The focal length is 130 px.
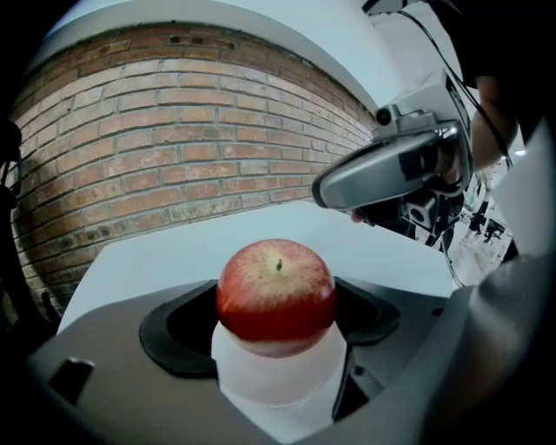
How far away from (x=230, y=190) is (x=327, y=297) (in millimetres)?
419

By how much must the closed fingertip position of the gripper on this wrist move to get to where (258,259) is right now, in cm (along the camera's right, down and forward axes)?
(-2.1, -2.7, -2.4)

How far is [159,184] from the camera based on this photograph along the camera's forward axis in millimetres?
285

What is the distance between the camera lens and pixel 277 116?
0.418 metres

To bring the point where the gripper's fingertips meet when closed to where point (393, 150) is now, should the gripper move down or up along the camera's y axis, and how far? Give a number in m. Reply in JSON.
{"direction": "up", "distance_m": 0.092}

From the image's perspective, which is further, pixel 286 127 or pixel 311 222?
pixel 286 127

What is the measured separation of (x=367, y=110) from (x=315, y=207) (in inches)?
41.25

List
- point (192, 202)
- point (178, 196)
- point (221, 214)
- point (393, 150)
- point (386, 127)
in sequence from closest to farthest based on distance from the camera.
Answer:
point (393, 150), point (386, 127), point (178, 196), point (192, 202), point (221, 214)

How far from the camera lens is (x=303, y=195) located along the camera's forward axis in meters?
0.629

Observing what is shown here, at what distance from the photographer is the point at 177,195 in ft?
1.066

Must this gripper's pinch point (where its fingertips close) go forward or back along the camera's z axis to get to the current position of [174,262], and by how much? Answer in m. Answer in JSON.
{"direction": "forward", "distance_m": 0.103}

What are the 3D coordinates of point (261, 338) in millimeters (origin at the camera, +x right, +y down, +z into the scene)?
(-11, 74, 66)

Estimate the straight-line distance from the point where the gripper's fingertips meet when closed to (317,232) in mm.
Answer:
252

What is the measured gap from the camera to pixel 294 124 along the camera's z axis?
1.544 feet

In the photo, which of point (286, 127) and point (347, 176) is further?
point (286, 127)

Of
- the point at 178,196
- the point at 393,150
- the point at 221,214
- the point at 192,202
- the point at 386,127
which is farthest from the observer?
the point at 221,214

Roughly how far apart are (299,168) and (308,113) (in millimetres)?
264

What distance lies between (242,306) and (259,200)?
447 mm

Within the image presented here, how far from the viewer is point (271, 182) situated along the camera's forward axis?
1.645 ft

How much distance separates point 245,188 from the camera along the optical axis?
1.465 ft

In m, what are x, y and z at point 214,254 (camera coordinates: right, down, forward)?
(-0.132, 0.069, 0.250)

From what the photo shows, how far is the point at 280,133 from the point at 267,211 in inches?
12.08

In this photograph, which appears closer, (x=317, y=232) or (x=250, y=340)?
(x=250, y=340)

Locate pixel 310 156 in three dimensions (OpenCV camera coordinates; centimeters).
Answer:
(15.2, -30.6, 57.4)

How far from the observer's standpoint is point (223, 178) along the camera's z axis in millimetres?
392

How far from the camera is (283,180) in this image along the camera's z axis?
53.0 centimetres

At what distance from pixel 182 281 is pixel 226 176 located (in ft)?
1.073
